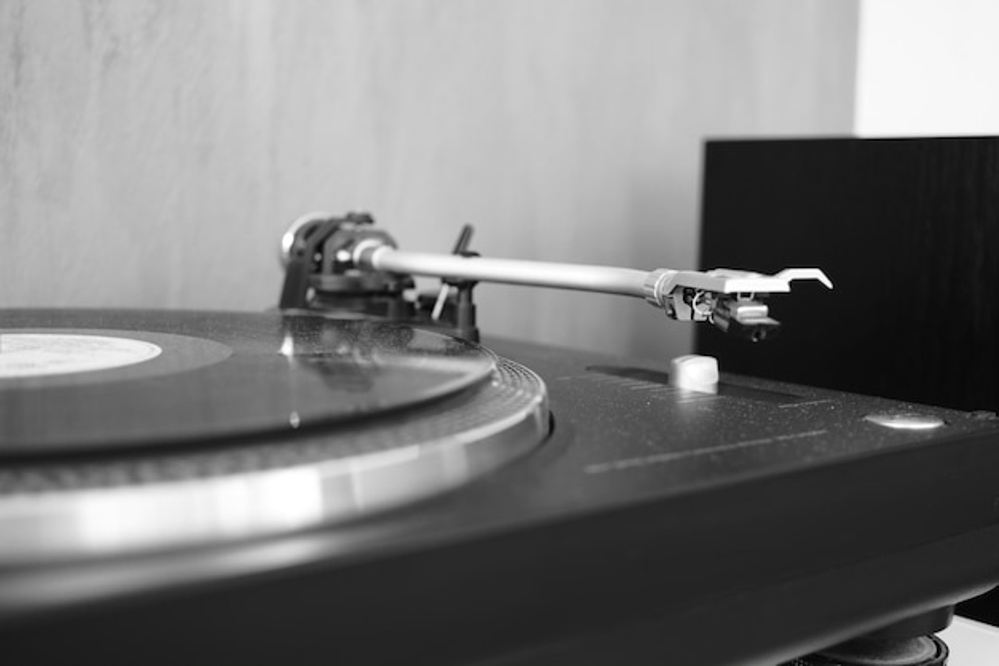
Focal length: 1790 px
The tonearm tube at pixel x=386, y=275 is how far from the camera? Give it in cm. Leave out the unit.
72
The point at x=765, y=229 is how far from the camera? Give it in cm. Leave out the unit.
84
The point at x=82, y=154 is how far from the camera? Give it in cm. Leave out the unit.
73
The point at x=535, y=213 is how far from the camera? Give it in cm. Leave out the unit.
90
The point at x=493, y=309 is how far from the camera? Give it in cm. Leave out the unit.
90
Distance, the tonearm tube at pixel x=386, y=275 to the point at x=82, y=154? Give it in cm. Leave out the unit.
14
